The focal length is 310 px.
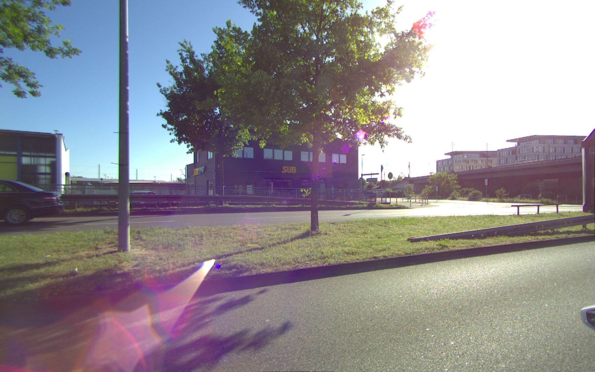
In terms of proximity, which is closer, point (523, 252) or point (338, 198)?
point (523, 252)

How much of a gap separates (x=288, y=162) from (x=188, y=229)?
79.1 feet

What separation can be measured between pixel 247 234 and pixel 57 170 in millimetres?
25072

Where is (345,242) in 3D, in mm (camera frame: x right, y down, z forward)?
(1080, 1236, 7254)

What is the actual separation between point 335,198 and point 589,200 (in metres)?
16.1

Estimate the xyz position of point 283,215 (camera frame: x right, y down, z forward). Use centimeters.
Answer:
(-80, 126, 1447)

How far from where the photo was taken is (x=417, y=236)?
8.01m

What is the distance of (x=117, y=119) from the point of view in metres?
6.05

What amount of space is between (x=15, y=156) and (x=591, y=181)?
40.4 metres

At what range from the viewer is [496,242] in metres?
7.93

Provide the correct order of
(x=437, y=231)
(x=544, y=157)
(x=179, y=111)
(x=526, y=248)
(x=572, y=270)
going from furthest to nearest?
1. (x=544, y=157)
2. (x=179, y=111)
3. (x=437, y=231)
4. (x=526, y=248)
5. (x=572, y=270)

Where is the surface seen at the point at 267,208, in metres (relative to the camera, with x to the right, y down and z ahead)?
(-1.90, 1.12, 17.95)

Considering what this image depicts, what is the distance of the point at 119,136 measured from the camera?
6023mm

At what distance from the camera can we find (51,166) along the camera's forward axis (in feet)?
82.0

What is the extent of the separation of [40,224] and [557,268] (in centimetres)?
1388

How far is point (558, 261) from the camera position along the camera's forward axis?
6584 mm

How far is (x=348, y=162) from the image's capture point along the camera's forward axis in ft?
122

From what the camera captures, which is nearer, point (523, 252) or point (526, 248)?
point (523, 252)

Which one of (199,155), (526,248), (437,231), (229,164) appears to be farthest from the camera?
(199,155)

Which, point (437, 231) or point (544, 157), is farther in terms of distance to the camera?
point (544, 157)

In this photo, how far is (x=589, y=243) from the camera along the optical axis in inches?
351

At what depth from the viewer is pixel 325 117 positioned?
901 centimetres

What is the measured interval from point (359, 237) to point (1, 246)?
7589 mm
